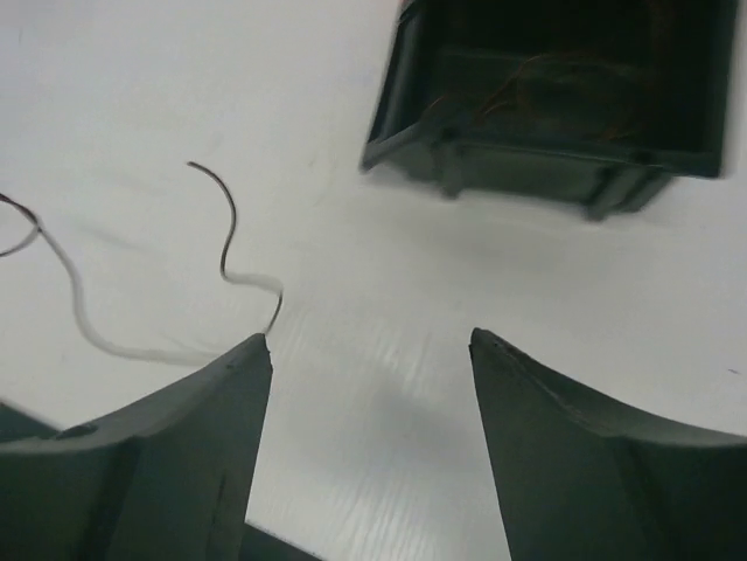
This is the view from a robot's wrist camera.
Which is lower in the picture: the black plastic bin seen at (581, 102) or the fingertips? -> the fingertips
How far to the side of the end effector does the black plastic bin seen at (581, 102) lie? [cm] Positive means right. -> 13
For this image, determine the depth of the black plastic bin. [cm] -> 28
